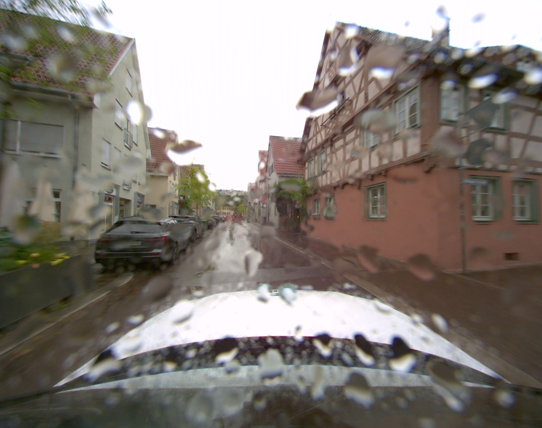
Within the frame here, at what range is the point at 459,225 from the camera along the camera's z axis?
5357 millimetres

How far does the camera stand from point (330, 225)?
10.7 meters

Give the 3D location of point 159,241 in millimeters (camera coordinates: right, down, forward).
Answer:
(-3110, 777, 5491)

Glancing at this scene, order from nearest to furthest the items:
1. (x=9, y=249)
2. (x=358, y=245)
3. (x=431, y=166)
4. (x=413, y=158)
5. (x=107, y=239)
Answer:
(x=9, y=249), (x=107, y=239), (x=431, y=166), (x=413, y=158), (x=358, y=245)

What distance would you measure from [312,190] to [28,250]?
37.5 feet

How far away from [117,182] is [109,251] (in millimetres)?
9178

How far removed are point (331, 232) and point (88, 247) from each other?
30.8ft

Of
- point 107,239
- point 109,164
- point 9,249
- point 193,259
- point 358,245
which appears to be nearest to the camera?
point 9,249

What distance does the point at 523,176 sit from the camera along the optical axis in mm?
5953

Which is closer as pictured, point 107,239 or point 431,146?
point 107,239

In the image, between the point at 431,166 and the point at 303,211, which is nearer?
the point at 431,166

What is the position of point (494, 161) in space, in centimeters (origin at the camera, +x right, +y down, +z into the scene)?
(632, -146, 584)

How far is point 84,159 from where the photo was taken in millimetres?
9183

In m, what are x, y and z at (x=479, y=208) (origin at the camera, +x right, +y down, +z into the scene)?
(6.00, -0.12, 5.96)

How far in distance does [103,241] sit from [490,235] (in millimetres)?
10261

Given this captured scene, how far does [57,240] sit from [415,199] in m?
8.27

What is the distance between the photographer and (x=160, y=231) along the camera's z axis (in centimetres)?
556

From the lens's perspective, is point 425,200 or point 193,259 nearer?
point 425,200

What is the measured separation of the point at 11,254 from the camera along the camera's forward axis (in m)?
3.03

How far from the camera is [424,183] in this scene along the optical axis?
562cm

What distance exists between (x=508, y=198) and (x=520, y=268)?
1930 mm

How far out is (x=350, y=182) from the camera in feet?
28.8

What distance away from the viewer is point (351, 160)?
28.6 feet
